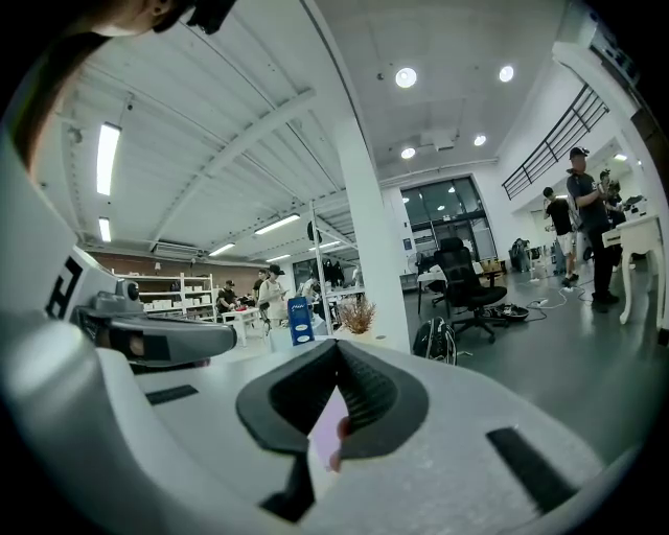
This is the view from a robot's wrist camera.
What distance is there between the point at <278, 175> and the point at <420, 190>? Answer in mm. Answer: 6183 mm
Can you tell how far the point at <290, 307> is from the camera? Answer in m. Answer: 0.662 m
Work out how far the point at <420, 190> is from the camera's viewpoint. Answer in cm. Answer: 600.4 cm
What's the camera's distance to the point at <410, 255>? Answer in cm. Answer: 573.9 cm
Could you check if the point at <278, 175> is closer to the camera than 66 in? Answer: no
